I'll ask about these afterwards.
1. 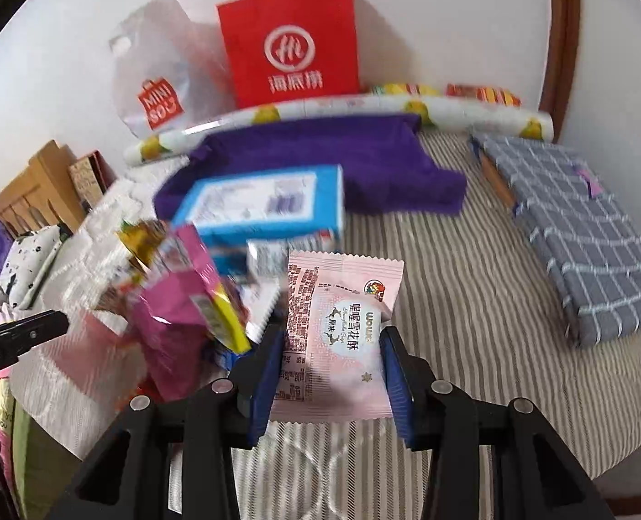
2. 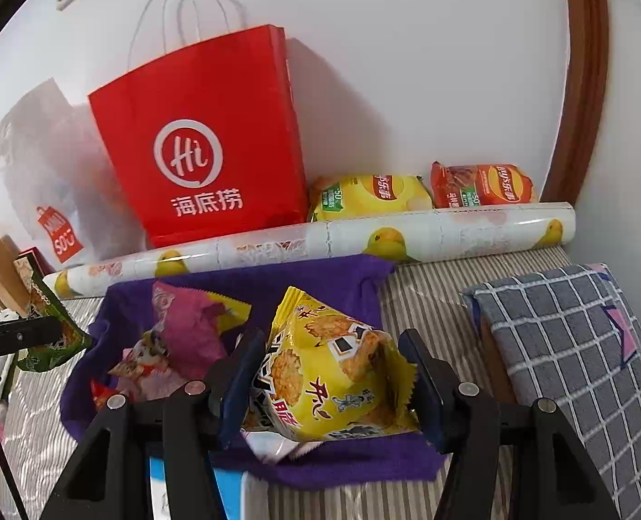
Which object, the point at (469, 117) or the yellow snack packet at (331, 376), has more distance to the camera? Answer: point at (469, 117)
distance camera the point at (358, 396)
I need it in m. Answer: 0.071
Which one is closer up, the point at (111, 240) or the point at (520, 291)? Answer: point at (520, 291)
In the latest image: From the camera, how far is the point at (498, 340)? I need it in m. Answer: 0.197
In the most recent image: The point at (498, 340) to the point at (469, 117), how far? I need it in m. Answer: 0.327
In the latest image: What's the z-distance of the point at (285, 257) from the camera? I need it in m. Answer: 0.292
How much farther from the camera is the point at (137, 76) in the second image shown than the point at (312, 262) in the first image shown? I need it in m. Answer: 0.067
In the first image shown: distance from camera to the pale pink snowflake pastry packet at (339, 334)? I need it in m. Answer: 0.107
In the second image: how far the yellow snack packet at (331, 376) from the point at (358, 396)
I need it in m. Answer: 0.010
